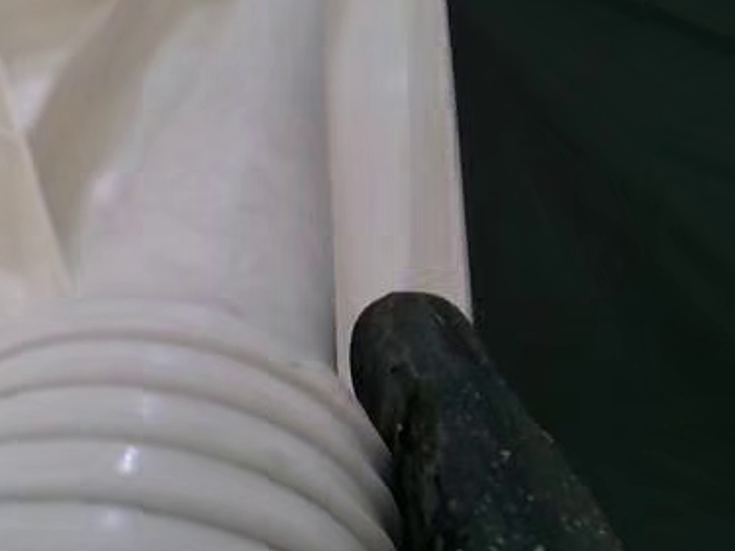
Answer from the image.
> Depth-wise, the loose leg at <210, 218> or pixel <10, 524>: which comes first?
pixel <10, 524>
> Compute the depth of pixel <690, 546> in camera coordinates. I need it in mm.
248
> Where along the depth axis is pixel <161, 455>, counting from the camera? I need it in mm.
67
